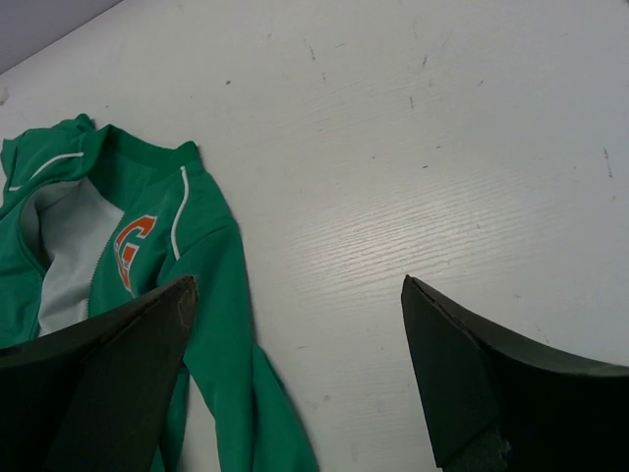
depth reading for the spot at 150,248 = 38.7 centimeters.
3D dist the spot at 169,337 to the spot at 150,248 = 29.3 centimeters.
estimated depth of the spot at 576,99 = 31.6 centimeters.
estimated depth of the spot at 323,348 = 36.6 centimeters.
depth reading for the spot at 169,337 = 12.1 centimeters.
